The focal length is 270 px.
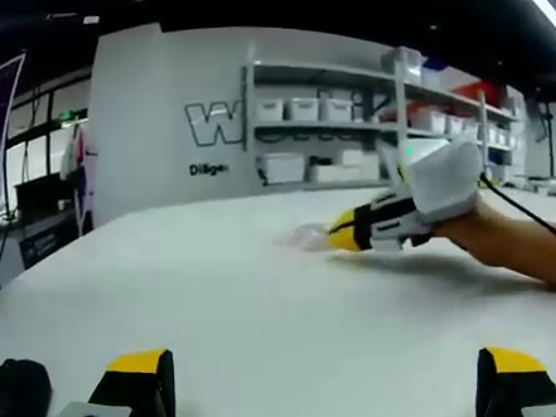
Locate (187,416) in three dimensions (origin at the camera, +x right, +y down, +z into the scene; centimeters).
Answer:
(-5.3, 10.4, 10.2)

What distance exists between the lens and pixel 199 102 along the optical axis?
264.1 cm

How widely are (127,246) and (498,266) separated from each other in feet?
1.93

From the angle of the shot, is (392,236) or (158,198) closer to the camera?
(392,236)

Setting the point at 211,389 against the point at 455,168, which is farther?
the point at 455,168

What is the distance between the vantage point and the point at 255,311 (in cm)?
21.1

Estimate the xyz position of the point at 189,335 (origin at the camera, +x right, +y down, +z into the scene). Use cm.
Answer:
(-7.1, 9.3, 18.0)

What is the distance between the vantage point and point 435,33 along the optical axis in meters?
2.85

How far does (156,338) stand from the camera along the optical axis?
17.5 cm

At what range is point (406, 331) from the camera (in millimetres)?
156

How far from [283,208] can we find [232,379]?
661 mm

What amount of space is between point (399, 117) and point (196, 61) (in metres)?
2.30

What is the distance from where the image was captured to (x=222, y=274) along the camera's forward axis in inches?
11.92

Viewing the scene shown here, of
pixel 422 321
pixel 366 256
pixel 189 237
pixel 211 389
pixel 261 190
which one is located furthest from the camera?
pixel 261 190

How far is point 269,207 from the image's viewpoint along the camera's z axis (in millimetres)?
825

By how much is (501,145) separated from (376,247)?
449.4 centimetres

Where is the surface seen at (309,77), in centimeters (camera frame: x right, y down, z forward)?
(28.3, -141.1, 262.1)

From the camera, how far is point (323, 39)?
2935 millimetres

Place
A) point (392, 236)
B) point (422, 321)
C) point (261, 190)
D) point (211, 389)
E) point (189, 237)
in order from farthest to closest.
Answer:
point (261, 190), point (189, 237), point (392, 236), point (422, 321), point (211, 389)

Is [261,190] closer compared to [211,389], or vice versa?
[211,389]

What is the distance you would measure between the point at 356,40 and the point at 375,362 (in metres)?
3.92

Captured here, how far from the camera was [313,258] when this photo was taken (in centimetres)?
32.9

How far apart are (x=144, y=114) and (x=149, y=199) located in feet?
2.93
